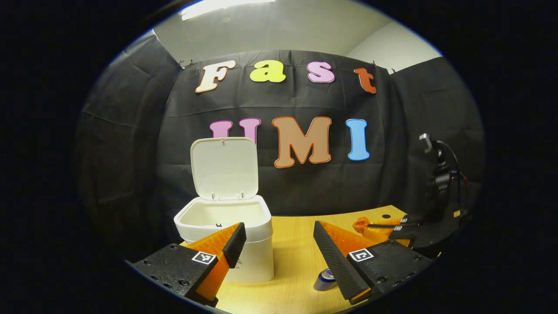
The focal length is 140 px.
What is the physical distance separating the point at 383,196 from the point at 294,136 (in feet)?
2.461

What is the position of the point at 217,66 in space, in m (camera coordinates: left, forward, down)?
(0.443, 0.708, -0.749)

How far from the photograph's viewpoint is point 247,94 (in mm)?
717

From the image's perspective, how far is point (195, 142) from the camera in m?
0.317

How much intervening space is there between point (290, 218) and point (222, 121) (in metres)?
0.710

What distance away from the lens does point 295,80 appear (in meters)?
0.708

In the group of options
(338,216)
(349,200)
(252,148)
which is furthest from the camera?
(349,200)

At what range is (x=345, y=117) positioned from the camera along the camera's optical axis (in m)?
0.689

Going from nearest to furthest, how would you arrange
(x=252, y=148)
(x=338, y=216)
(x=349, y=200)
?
(x=252, y=148) < (x=338, y=216) < (x=349, y=200)

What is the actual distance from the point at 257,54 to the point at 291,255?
4.244ft

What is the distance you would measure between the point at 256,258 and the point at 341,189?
652 mm

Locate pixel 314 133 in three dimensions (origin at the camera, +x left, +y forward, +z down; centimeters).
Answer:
(-19.3, 70.9, -14.9)

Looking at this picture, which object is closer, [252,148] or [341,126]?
[252,148]

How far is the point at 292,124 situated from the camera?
0.708 meters

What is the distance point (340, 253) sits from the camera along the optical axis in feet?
0.219

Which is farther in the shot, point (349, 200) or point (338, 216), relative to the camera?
point (349, 200)

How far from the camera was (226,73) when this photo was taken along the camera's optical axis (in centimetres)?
71.5

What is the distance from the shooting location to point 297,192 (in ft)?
2.434

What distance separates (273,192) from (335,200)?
0.370 metres

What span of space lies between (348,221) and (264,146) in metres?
0.625

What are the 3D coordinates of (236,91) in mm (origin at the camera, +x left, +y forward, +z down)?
(256, 716, -458)

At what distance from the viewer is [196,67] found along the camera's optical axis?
709 millimetres

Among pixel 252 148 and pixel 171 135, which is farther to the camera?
pixel 171 135
